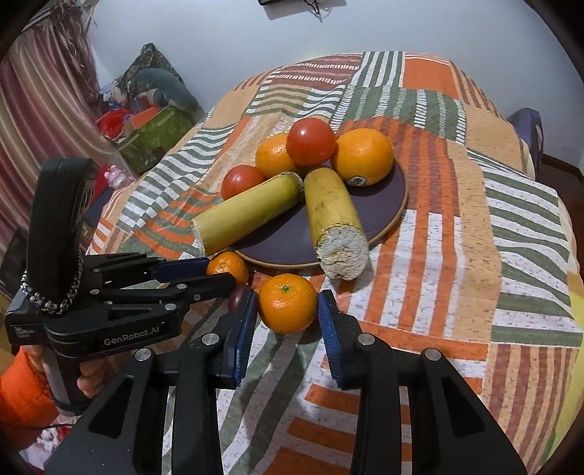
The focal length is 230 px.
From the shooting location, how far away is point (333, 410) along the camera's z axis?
0.338ft

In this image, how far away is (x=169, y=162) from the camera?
0.38 metres

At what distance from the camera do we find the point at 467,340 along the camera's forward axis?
0.342 ft

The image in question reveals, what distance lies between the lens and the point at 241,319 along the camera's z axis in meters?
0.09

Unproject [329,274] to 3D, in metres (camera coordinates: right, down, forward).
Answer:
(0.026, 0.019, 0.133)

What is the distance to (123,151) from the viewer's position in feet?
4.04

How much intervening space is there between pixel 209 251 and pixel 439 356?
0.17m

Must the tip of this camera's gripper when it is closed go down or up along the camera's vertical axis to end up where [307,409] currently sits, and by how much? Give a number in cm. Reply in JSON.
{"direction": "down", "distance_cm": 6.3}

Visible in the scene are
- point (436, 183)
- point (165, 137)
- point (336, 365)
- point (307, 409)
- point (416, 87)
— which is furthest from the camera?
point (165, 137)

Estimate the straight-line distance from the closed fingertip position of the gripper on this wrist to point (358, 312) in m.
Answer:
0.05

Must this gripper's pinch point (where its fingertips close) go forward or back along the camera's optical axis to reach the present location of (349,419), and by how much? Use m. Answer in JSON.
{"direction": "back", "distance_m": 0.033}

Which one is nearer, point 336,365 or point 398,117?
point 336,365

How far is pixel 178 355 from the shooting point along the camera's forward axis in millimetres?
71

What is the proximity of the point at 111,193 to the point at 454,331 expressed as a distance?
1171mm

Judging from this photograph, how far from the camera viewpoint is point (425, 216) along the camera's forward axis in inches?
6.51

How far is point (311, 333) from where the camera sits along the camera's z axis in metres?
0.14

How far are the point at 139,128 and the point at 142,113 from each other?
11.9 centimetres

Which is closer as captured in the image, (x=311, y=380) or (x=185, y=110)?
(x=311, y=380)

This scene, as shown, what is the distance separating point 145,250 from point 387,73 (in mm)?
546

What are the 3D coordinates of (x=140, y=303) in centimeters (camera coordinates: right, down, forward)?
(-8.6, 3.6, 11.1)

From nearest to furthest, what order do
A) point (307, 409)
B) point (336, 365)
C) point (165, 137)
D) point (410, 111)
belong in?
point (336, 365)
point (307, 409)
point (410, 111)
point (165, 137)

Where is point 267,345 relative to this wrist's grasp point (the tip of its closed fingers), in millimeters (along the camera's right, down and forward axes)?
(-13, 35, 16)

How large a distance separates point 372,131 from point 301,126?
0.227ft

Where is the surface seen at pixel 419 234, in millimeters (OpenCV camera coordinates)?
(107, -7, 158)

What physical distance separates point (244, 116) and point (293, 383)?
444 mm

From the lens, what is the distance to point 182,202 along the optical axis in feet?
1.02

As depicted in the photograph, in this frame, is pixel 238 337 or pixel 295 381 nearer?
pixel 238 337
